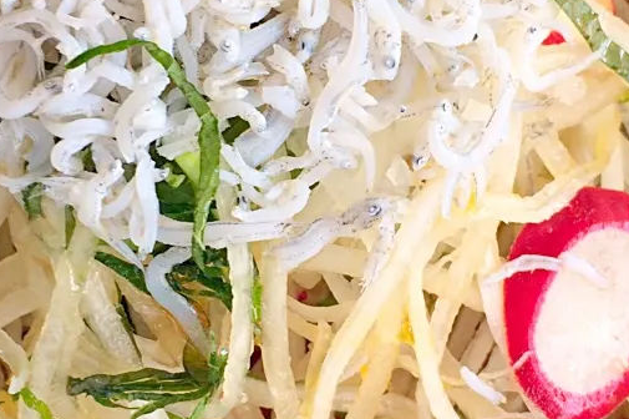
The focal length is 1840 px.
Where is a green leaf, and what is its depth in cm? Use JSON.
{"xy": [203, 130], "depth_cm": 18.0}
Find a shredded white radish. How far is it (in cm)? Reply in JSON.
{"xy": [267, 149], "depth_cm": 18.4}
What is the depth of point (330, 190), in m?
0.191
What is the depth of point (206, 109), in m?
0.181
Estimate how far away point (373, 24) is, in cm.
18.2
